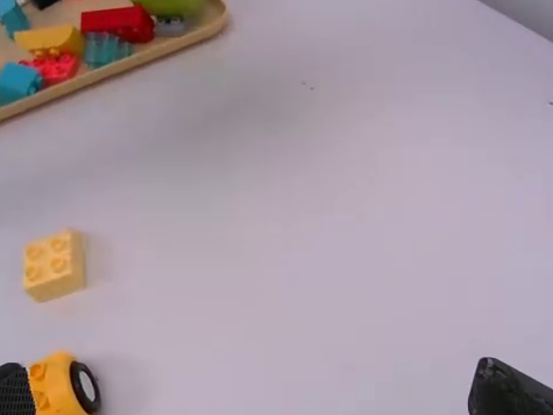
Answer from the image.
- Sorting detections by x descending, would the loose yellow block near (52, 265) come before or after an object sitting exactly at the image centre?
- After.
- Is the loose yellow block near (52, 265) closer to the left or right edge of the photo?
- Left.
